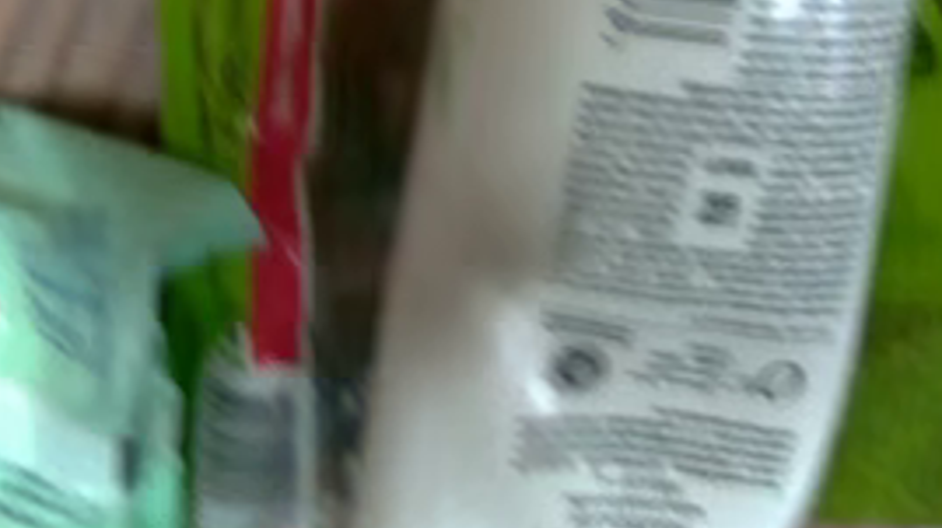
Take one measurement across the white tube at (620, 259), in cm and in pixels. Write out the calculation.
Real size ≈ 5.7 cm
Edges: (404, 220), (859, 303)
Size in pixels = √((859 − 404)² + (303 − 220)²) = 463 px
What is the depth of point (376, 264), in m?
0.181
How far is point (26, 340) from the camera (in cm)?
17.3
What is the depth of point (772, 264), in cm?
13.6
